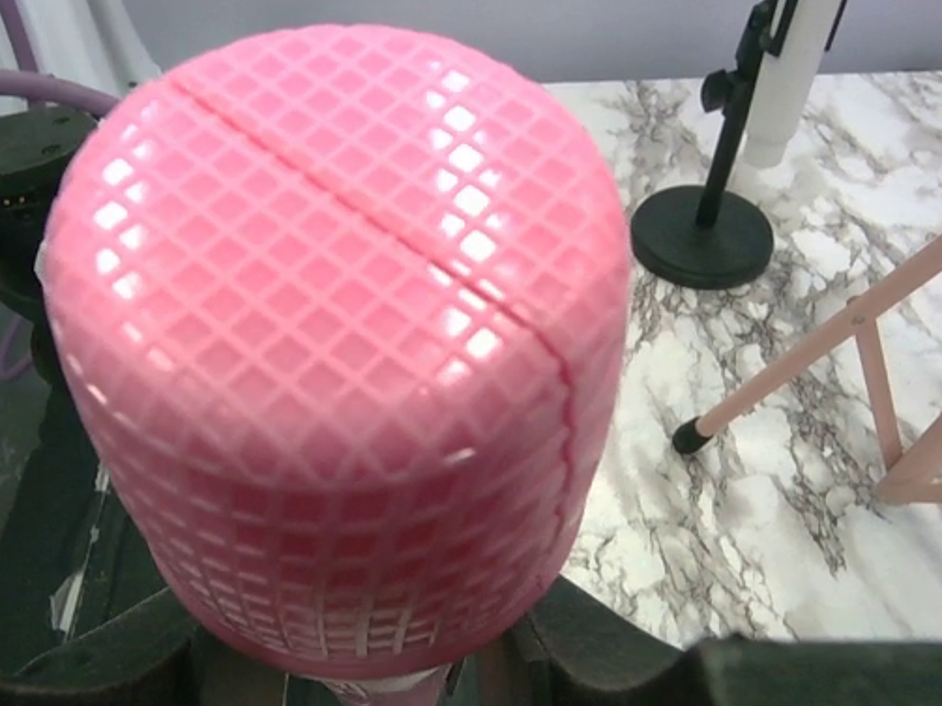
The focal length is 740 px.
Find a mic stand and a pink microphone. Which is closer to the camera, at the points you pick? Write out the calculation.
Mic stand: at (701, 238), depth: about 58.8 cm
Pink microphone: at (339, 244), depth: about 6.3 cm
Compare the depths: 6.3 < 58.8
Closer to the camera: pink microphone
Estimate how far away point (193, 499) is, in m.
0.06
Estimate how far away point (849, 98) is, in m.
0.72
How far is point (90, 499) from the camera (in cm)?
49.5
